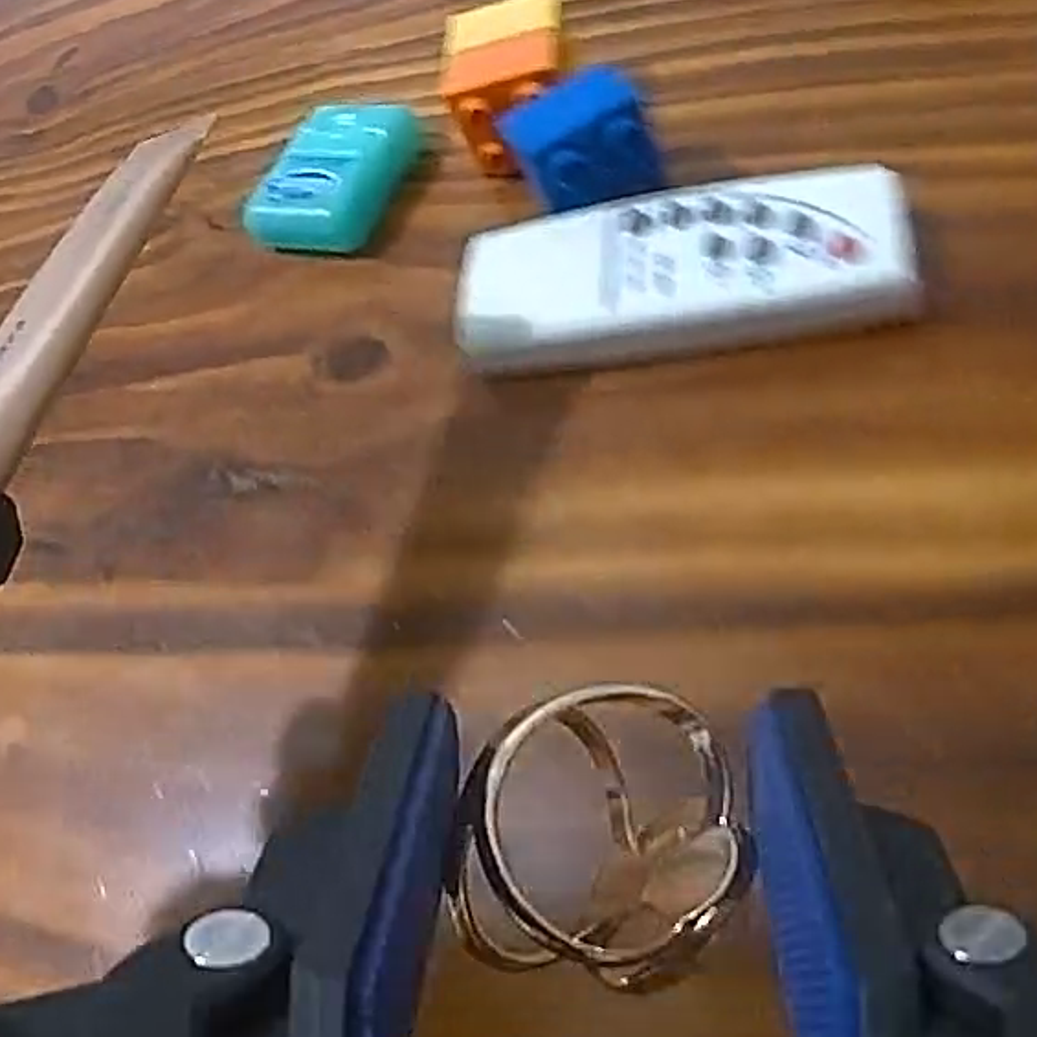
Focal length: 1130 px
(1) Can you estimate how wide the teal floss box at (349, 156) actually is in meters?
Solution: 0.051
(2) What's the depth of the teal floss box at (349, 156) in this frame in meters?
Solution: 0.307
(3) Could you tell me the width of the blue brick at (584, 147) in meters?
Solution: 0.032
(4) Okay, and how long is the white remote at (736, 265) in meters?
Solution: 0.105
